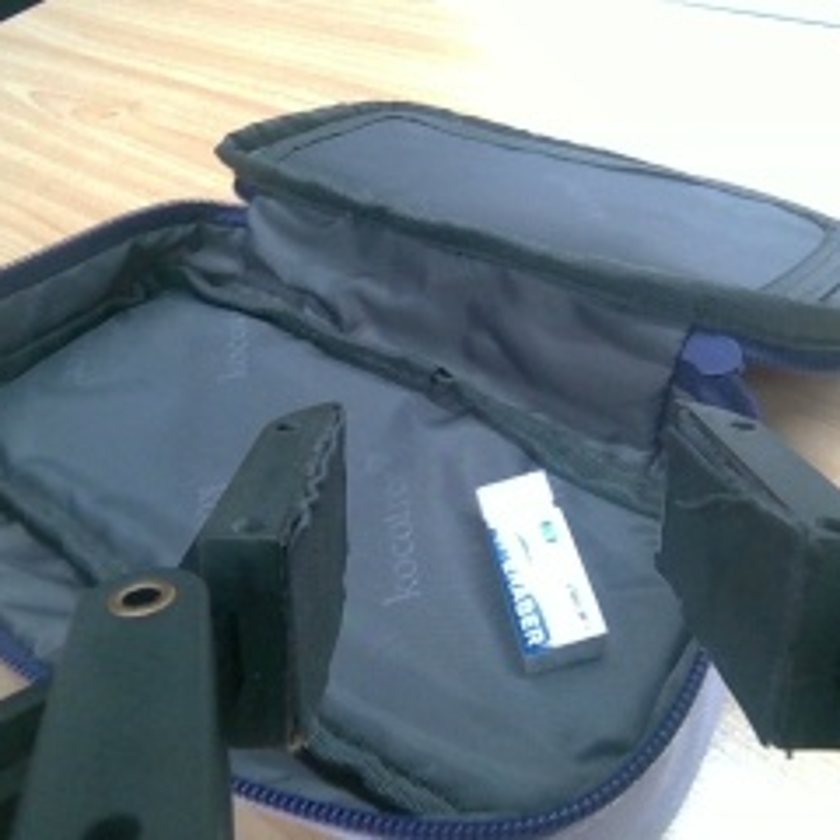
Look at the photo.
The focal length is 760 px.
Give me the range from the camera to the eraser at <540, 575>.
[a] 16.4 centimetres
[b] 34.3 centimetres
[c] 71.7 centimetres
a
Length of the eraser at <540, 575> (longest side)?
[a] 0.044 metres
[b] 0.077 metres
a
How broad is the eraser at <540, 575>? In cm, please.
1.7 centimetres
